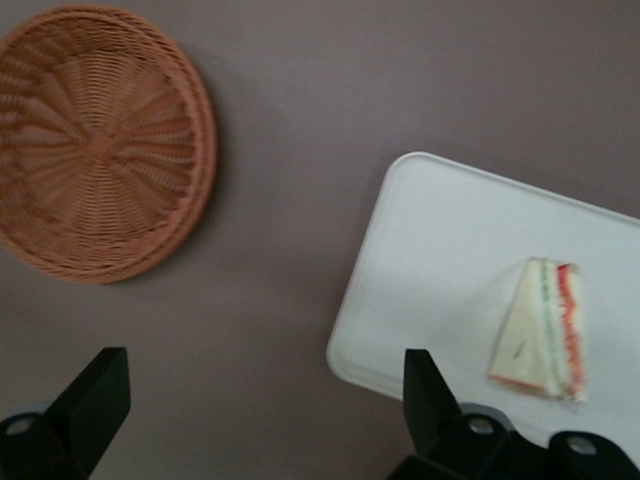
Determine the left-right offset of the tray at (x=435, y=258) from the fingertips. Measure in cm.
Right 15.6 centimeters
Along the approach axis only, how far from the fingertips to the tray at (x=435, y=258)? Measure in cm.
34.2 centimeters
